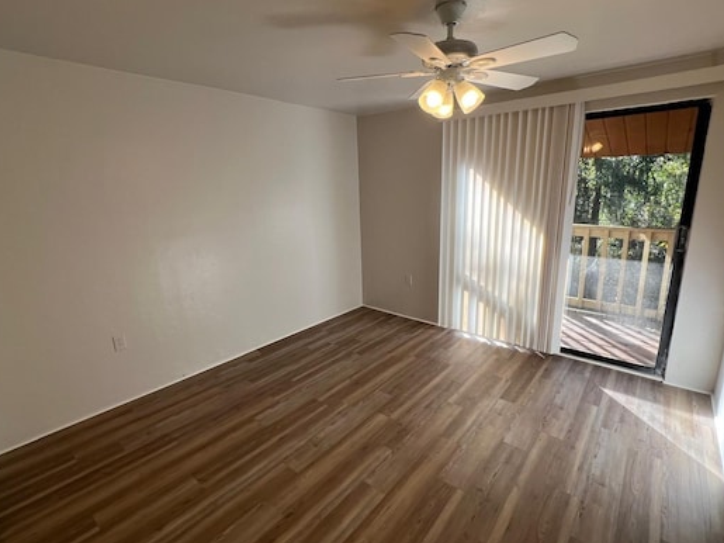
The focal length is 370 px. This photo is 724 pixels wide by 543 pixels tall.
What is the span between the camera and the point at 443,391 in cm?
274

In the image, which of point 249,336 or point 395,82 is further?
point 249,336

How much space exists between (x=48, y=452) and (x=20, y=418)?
284 millimetres

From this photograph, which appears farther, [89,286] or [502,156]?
[502,156]

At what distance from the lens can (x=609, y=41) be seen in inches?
81.3

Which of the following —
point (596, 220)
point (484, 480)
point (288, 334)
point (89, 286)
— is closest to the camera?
point (484, 480)

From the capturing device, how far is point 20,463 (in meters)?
2.14

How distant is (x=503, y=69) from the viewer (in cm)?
258

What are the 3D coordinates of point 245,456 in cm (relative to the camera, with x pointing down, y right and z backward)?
(109, -69, -216)

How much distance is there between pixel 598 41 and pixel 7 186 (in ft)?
11.3

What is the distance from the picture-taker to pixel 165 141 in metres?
2.69

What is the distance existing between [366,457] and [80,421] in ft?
6.47

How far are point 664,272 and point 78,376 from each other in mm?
4291

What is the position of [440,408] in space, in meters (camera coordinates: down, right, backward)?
(0.95, 0.55, -2.54)

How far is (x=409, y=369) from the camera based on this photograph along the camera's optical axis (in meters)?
3.07

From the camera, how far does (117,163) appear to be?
248 cm

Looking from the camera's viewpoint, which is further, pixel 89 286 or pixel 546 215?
pixel 546 215

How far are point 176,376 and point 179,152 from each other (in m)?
1.77

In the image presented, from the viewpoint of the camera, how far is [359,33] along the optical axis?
1.89m

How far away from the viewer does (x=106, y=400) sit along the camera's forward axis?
2610mm

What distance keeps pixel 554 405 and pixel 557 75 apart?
7.88 feet

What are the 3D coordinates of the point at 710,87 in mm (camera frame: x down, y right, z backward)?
(-1151, 2190, -2287)

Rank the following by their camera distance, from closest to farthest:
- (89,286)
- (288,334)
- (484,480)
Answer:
(484,480) → (89,286) → (288,334)
